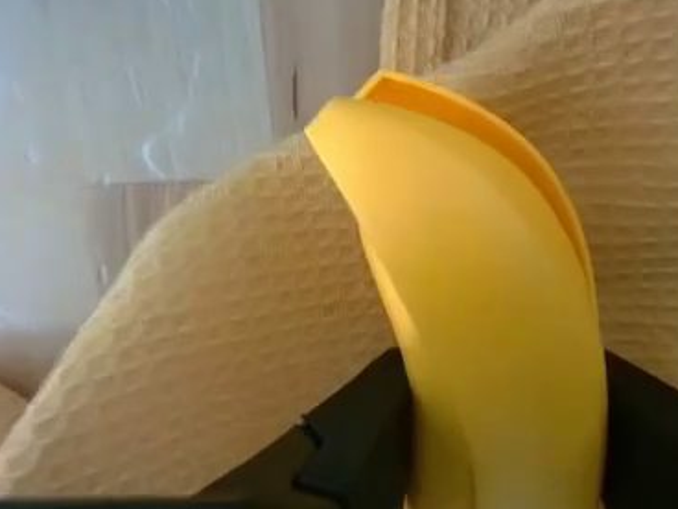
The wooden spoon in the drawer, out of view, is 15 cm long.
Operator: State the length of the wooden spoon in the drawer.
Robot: The wooden spoon in the drawer is 15 cm long.
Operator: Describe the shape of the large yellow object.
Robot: It is long and curved, like a banana.
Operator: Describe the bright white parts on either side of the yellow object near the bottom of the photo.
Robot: The parts on either side of the yellow object near the bottom are black, not white.
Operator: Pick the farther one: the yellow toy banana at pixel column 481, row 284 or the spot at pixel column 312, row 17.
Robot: The spot at pixel column 312, row 17
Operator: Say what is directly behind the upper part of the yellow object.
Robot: A tan textured cloth
